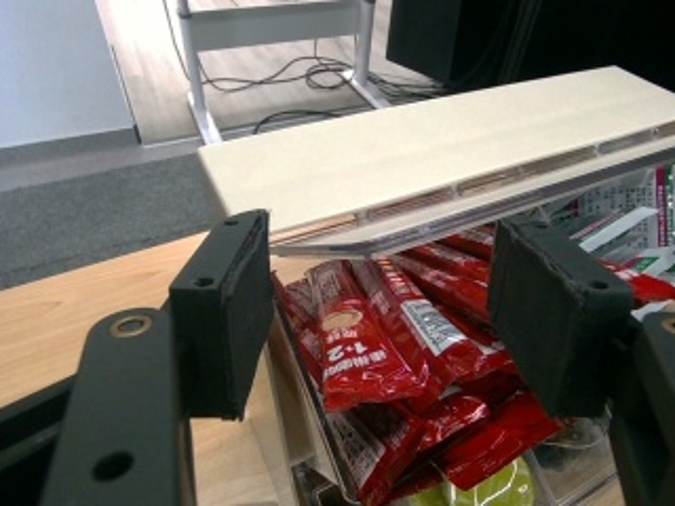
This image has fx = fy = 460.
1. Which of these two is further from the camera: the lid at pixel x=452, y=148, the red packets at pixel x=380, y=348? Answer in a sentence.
Of the lid at pixel x=452, y=148 and the red packets at pixel x=380, y=348, the camera is farther from the lid.
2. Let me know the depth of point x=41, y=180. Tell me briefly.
The distance between the lens and point x=41, y=180 is 153 cm.
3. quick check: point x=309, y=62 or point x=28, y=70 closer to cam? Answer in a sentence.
Of point x=309, y=62 and point x=28, y=70, nearest the camera position is point x=28, y=70.
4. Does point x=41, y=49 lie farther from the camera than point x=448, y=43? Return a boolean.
false
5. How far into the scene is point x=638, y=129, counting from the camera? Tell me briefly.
Looking through the camera, point x=638, y=129 is about 22 cm away.
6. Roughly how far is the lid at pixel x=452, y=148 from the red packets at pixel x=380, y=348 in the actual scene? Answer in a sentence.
The vector from the lid at pixel x=452, y=148 to the red packets at pixel x=380, y=348 has a length of 10 cm.
